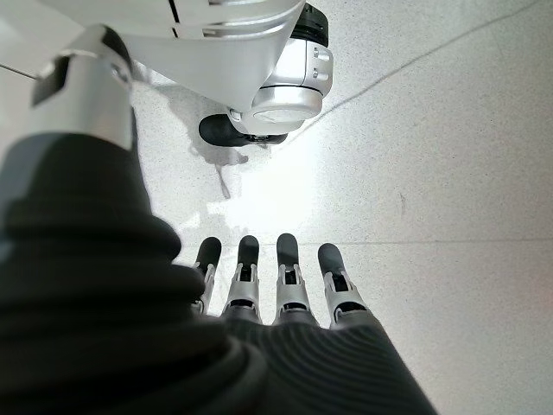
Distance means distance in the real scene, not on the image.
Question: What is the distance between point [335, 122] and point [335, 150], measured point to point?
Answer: 6.1 cm

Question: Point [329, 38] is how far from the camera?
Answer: 58.7 cm

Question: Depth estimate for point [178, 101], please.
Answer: 58.3 cm

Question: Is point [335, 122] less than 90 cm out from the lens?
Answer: Yes

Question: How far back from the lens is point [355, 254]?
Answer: 63.9 cm

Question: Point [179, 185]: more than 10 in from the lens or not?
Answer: Yes

